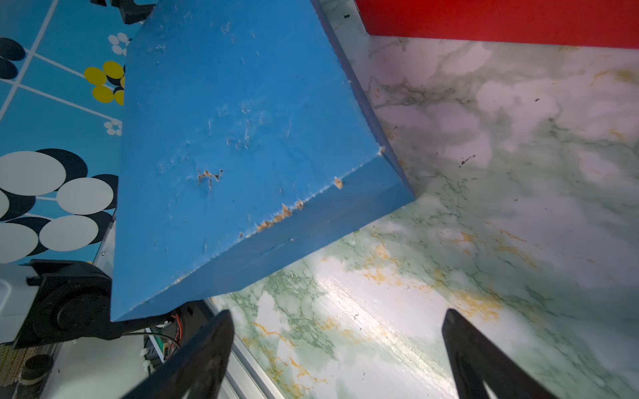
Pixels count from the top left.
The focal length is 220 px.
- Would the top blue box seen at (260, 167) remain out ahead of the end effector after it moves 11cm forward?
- No
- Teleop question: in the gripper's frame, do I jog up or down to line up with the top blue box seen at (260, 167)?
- Up
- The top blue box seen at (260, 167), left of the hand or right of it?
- left
